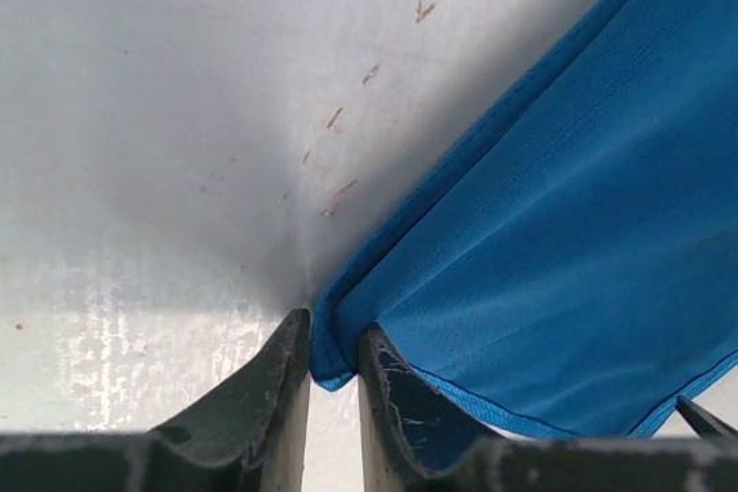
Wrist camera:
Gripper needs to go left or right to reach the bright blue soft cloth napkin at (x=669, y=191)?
right
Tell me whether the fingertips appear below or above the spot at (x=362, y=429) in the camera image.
above
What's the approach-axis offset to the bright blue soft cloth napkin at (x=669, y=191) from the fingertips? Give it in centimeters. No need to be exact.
4
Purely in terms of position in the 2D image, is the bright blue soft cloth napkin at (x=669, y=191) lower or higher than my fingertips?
higher
